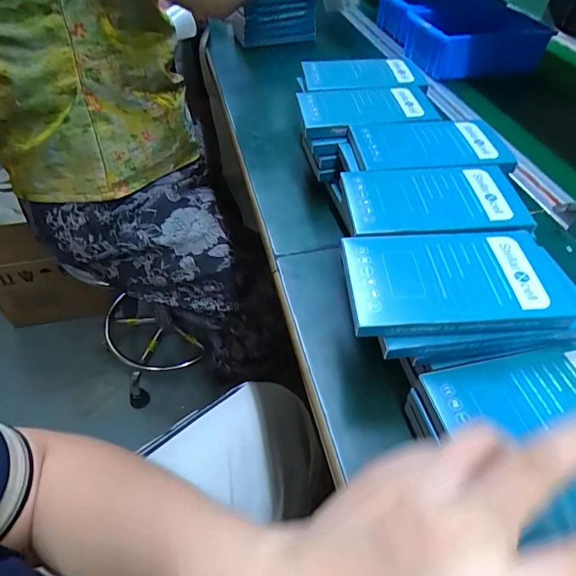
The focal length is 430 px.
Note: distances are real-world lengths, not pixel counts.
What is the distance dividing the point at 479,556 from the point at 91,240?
0.658 m

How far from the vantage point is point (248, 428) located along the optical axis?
22.04 inches

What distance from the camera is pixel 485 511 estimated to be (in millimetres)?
158

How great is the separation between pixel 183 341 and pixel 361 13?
818 millimetres

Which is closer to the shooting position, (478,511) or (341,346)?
(478,511)

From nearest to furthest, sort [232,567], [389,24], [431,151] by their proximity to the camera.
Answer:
[232,567] → [431,151] → [389,24]

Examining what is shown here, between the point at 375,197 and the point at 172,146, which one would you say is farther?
the point at 172,146

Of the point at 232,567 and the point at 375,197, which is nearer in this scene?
the point at 232,567

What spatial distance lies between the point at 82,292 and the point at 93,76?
2.196ft

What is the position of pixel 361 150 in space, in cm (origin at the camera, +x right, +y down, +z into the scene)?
(6.6, -12.3, 38.4)

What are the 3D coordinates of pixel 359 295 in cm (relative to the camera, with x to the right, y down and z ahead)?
(4.5, 0.5, 26.9)

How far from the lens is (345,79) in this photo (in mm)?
481

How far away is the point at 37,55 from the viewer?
1.813ft

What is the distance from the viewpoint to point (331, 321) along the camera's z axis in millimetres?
349

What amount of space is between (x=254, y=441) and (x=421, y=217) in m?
0.377

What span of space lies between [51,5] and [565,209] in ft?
2.172

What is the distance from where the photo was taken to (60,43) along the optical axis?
558 mm

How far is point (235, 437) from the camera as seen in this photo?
0.555 m

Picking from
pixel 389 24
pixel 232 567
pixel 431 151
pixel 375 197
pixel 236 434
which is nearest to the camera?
pixel 232 567

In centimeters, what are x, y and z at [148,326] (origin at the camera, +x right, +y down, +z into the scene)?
(-36.0, 9.9, 110.6)

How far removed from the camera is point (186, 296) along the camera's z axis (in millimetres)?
687

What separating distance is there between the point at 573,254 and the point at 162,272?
53.1cm

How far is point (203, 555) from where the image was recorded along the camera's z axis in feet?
0.661
